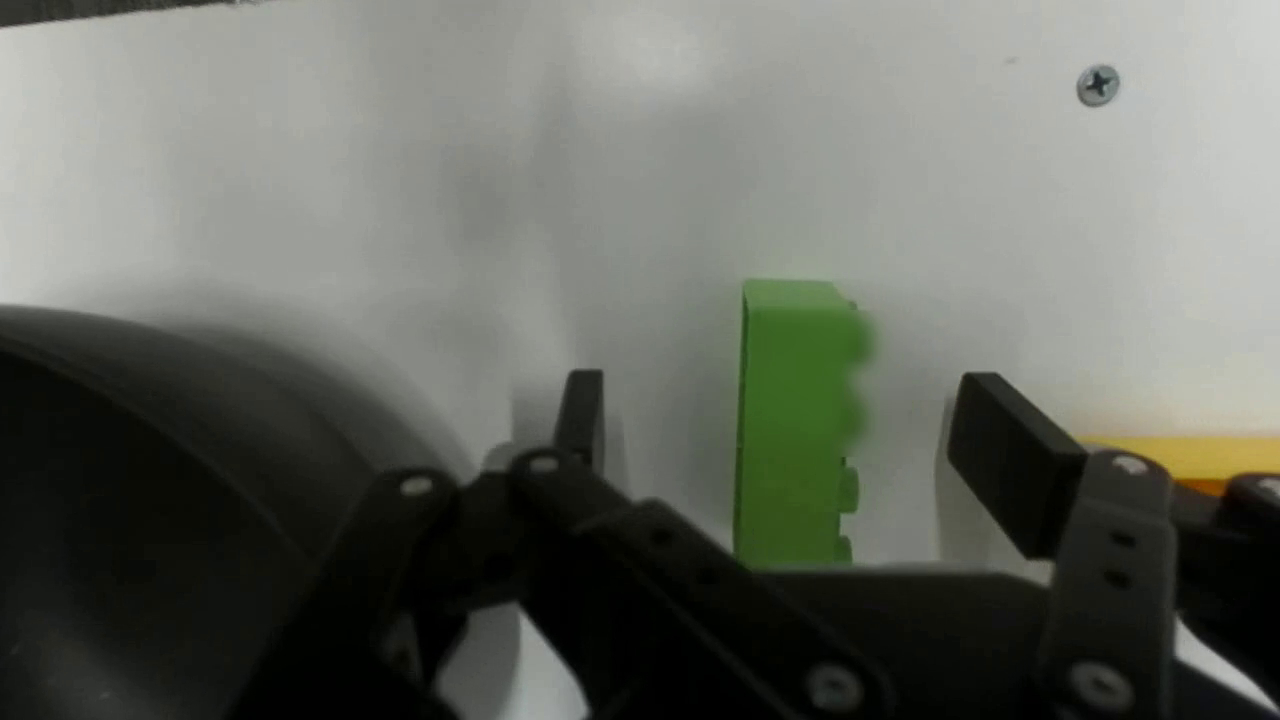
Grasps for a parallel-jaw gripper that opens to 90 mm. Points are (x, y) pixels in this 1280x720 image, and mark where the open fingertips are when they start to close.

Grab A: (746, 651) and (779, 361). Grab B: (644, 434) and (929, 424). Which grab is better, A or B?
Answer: B

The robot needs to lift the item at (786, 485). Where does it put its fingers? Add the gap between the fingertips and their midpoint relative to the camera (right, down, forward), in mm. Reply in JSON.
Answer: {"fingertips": [[689, 403], [880, 409]], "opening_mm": 43, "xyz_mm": [32, 10, 168]}

